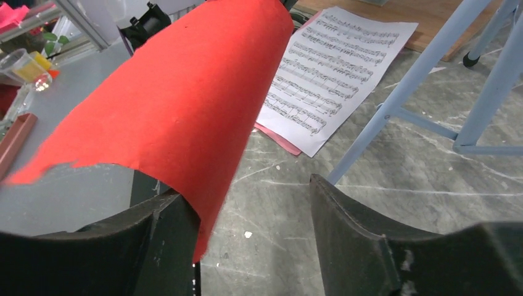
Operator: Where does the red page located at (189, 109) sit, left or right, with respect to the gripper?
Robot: left
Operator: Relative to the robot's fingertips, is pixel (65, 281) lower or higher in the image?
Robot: lower
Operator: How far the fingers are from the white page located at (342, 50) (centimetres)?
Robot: 42.7 cm
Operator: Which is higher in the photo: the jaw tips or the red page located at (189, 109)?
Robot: the red page located at (189, 109)
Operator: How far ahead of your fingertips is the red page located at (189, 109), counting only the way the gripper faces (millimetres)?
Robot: 15 mm
